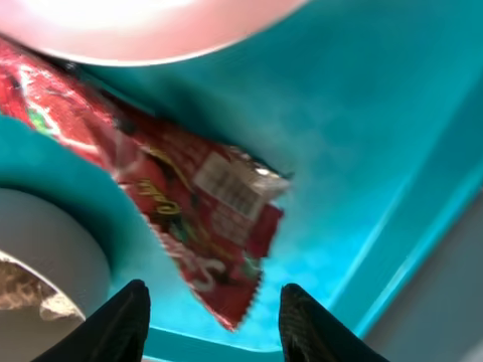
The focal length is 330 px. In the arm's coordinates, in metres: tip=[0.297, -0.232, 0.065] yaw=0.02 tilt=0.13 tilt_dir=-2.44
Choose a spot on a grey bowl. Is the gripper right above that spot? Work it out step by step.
Grey bowl: at (3, 236)
Spot straight below the gripper: (222, 224)
Error right in the image ~ -0.090 m
Error up in the image ~ -0.012 m
Image right, in the arm's axes = (cos(yaw), sin(yaw)) = (cos(0.02), sin(0.02)) = (1.000, 0.020)
Image up, in the arm's axes = (-sin(yaw), cos(yaw)) = (-0.020, 1.000)
Move = error right * image right + error up * image up = -0.090 * (1.000, 0.020) + (-0.012) * (-0.020, 1.000) = (-0.090, -0.014) m
New position = tip + move = (0.297, -0.232) + (-0.090, -0.014) = (0.207, -0.246) m
Length of the move = sqrt((-0.090)**2 + (-0.014)**2) = 0.091 m
Lined up (within 0.02 m)? 0.091 >= 0.02, so no
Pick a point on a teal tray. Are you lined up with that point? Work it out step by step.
Teal tray: at (365, 131)
Spot straight below the gripper: (222, 224)
Error right in the image ~ 0.056 m
Error up in the image ~ 0.028 m
Image right, in the arm's axes = (cos(yaw), sin(yaw)) = (cos(0.02), sin(0.02)) = (1.000, 0.020)
Image up, in the arm's axes = (-sin(yaw), cos(yaw)) = (-0.020, 1.000)
Move = error right * image right + error up * image up = 0.056 * (1.000, 0.020) + 0.028 * (-0.020, 1.000) = (0.055, 0.029) m
New position = tip + move = (0.297, -0.232) + (0.055, 0.029) = (0.352, -0.203) m
Length of the move = sqrt(0.055**2 + 0.029**2) = 0.062 m
Lined up (within 0.02 m)? 0.062 >= 0.02, so no
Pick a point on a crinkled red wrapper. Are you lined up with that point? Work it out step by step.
Crinkled red wrapper: at (164, 181)
Spot straight below the gripper: (222, 224)
Error right in the image ~ -0.020 m
Error up in the image ~ 0.018 m
Image right, in the arm's axes = (cos(yaw), sin(yaw)) = (cos(0.02), sin(0.02)) = (1.000, 0.020)
Image up, in the arm's axes = (-sin(yaw), cos(yaw)) = (-0.020, 1.000)
Move = error right * image right + error up * image up = -0.020 * (1.000, 0.020) + 0.018 * (-0.020, 1.000) = (-0.020, 0.018) m
New position = tip + move = (0.297, -0.232) + (-0.020, 0.018) = (0.277, -0.214) m
Length of the move = sqrt((-0.020)**2 + 0.018**2) = 0.027 m
Lined up (within 0.02 m)? 0.027 >= 0.02, so no
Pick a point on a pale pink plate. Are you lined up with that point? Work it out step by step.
Pale pink plate: at (144, 24)
Spot straight below the gripper: (222, 224)
Error right in the image ~ -0.029 m
Error up in the image ~ 0.067 m
Image right, in the arm's axes = (cos(yaw), sin(yaw)) = (cos(0.02), sin(0.02)) = (1.000, 0.020)
Image up, in the arm's axes = (-sin(yaw), cos(yaw)) = (-0.020, 1.000)
Move = error right * image right + error up * image up = -0.029 * (1.000, 0.020) + 0.067 * (-0.020, 1.000) = (-0.030, 0.066) m
New position = tip + move = (0.297, -0.232) + (-0.030, 0.066) = (0.267, -0.166) m
Length of the move = sqrt((-0.030)**2 + 0.066**2) = 0.072 m
Lined up (within 0.02 m)? 0.072 >= 0.02, so no
